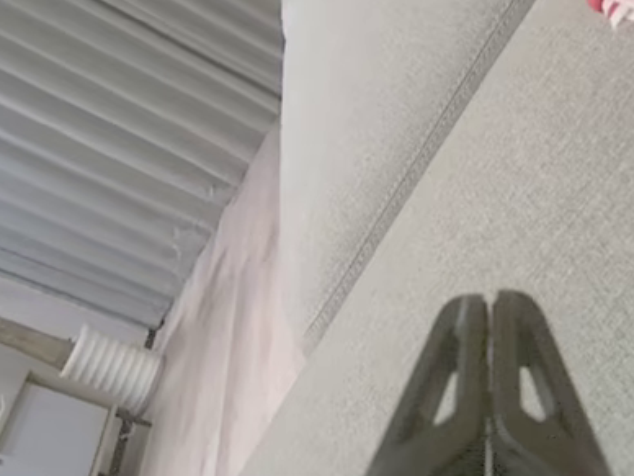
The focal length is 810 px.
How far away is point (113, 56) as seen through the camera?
3723mm

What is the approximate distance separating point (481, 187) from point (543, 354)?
240 millimetres

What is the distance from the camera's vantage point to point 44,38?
12.114 feet

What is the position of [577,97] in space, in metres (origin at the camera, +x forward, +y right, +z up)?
(0.277, 0.092, 0.050)

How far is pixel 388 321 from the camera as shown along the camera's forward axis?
0.35 m

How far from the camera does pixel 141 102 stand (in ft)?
12.52

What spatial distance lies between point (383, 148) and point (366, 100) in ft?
0.23

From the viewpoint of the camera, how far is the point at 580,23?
0.31 metres

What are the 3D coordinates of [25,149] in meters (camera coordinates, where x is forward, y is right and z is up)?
(3.914, -1.265, 0.389)

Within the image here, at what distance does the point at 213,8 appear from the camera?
362.2 centimetres

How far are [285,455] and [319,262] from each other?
278 millimetres

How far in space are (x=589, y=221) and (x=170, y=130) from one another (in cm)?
374.3

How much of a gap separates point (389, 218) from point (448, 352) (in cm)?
53.2

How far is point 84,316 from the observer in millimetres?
4143

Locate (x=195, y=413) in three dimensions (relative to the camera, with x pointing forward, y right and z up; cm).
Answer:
(261.0, -36.4, -54.3)

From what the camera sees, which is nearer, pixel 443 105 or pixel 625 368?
pixel 625 368

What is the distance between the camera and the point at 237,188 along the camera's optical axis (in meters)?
3.97

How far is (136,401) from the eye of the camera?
3.46m

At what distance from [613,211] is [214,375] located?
95.56 inches

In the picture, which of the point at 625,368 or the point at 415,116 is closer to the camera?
the point at 625,368
